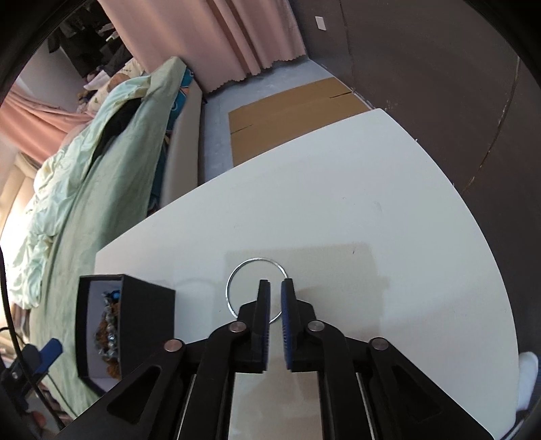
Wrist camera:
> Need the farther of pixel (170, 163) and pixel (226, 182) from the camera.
pixel (170, 163)
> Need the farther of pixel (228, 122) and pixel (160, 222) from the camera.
pixel (228, 122)
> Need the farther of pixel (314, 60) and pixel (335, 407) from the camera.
pixel (314, 60)
